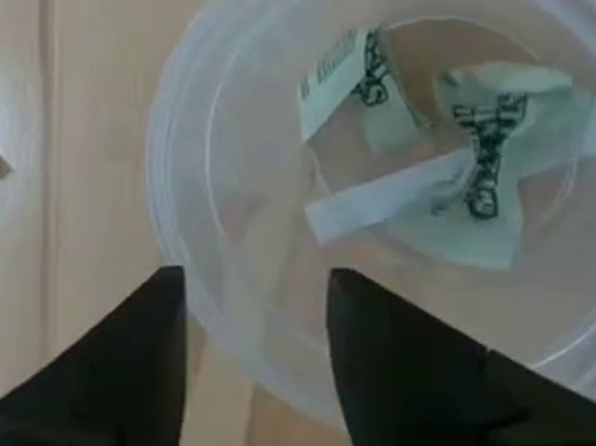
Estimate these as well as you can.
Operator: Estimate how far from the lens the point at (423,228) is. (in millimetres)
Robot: Roughly 186 millimetres.
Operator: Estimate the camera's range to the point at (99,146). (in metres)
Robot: Close to 0.226 metres.
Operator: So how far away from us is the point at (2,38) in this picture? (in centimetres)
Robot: Close to 22.3 centimetres.
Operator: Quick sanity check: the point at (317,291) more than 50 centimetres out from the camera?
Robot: no
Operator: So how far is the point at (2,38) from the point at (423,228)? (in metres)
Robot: About 0.166 metres, straight-line.
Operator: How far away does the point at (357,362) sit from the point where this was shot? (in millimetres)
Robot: Estimated at 92 millimetres.
